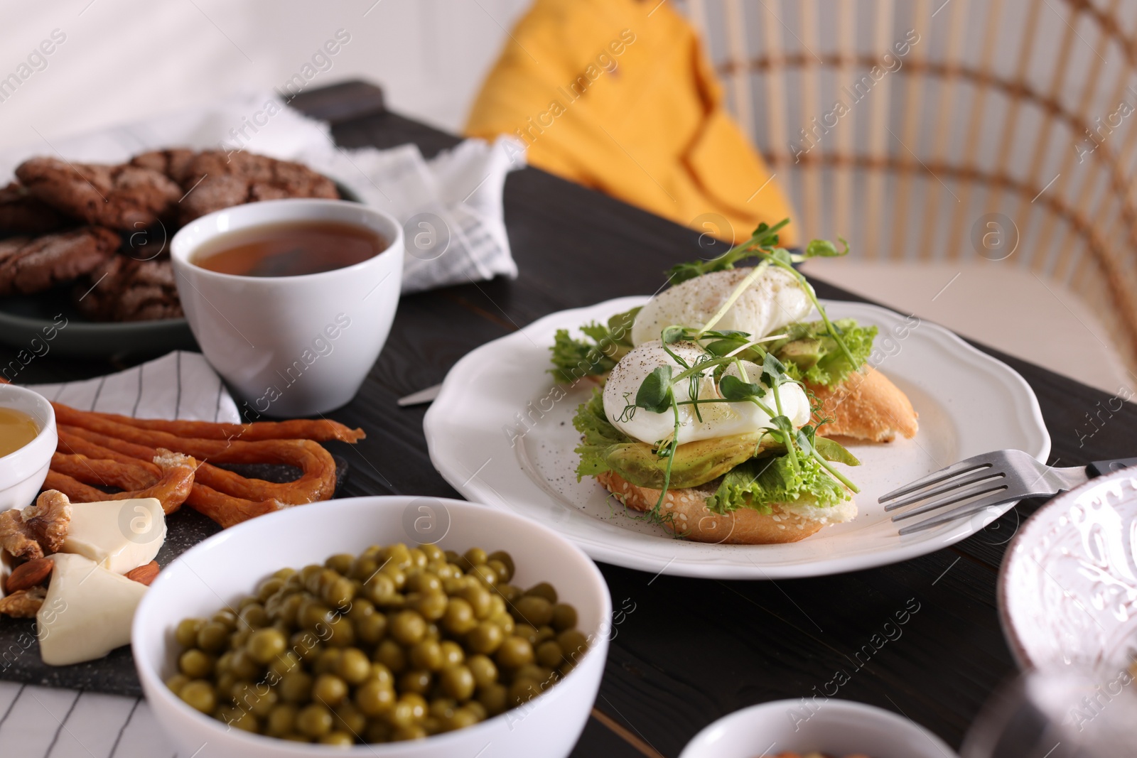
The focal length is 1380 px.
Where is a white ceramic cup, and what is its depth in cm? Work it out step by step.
Pixel: (290, 312)
Edge pixels: (181, 299), (392, 320)
Apparent size = √((392 - 181)² + (320 - 299)²) = 212 px
Physical size ≈ 9.6 cm
Distance from the camera = focal length · physical size / apparent size = 1380 · 9.6 / 212 = 62.5 cm
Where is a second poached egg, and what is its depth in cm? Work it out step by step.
Pixel: (681, 390)
Edge pixels: (604, 390), (809, 413)
Apparent size = √((809 - 604)² + (413 - 390)²) = 206 px
Physical size ≈ 8.3 cm
Distance from the camera = focal length · physical size / apparent size = 1380 · 8.3 / 206 = 55.6 cm
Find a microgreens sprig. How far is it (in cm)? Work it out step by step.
Pixel: (727, 391)
Edge pixels: (647, 375), (858, 491)
Apparent size = √((858 - 647)² + (491 - 375)²) = 241 px
Physical size ≈ 9.5 cm
Distance from the camera = focal length · physical size / apparent size = 1380 · 9.5 / 241 = 54.4 cm
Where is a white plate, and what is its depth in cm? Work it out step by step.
Pixel: (537, 447)
Edge pixels: (432, 451), (1046, 447)
Apparent size = √((1046 - 432)² + (451 - 447)²) = 614 px
Physical size ≈ 26.9 cm
Distance from the camera = focal length · physical size / apparent size = 1380 · 26.9 / 614 = 60.5 cm
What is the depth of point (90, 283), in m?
0.69
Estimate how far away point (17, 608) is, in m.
0.50
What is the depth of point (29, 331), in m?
0.67
